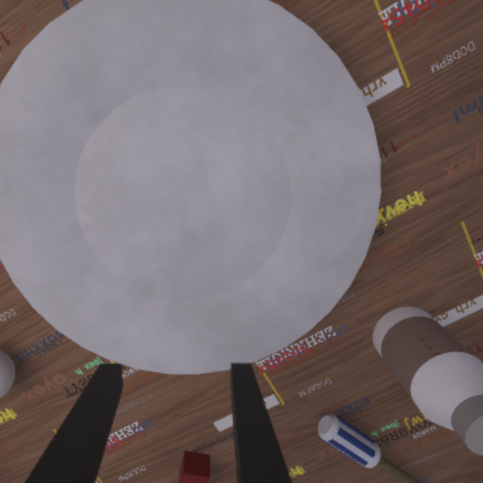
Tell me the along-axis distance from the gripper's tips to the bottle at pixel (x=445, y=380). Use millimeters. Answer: Looks like 97mm.
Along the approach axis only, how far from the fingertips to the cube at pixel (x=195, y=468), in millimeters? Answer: 153mm more.
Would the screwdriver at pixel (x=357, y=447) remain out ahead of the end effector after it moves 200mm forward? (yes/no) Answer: no
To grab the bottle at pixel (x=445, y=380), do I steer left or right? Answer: Right.
